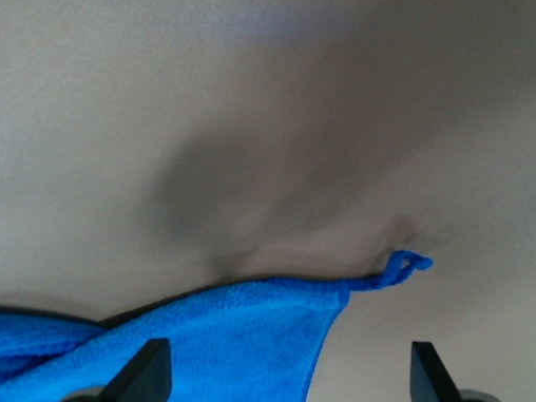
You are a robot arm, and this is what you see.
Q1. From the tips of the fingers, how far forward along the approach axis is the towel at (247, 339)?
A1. 1.4 inches

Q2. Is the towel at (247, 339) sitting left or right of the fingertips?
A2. Left

